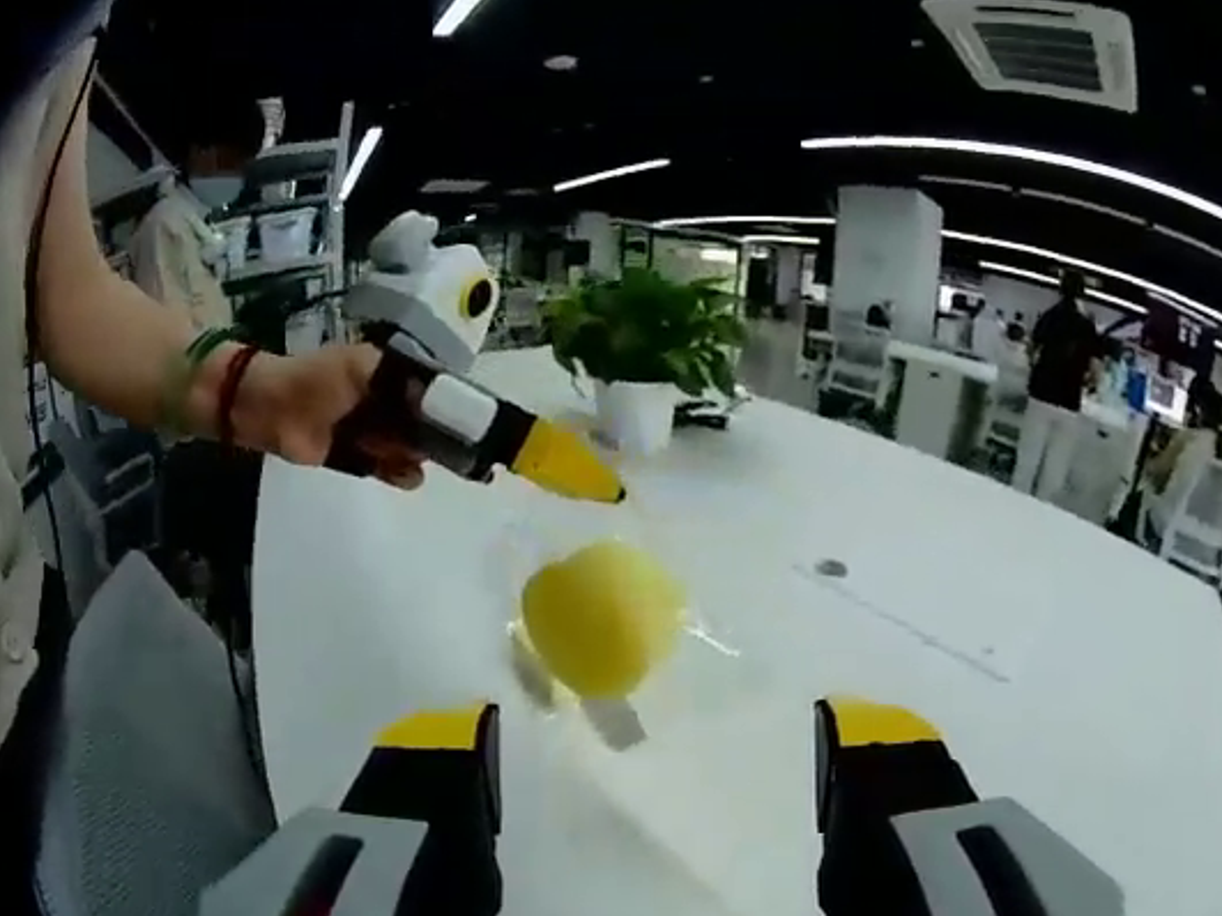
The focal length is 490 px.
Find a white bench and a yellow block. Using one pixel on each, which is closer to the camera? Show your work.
White bench: at (1022, 712), depth: about 32.3 cm
Yellow block: at (599, 617), depth: about 21.8 cm
Compare the depths: 21.8 < 32.3
Answer: yellow block
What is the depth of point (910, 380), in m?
2.797
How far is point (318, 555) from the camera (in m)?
0.502
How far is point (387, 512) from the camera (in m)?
0.619
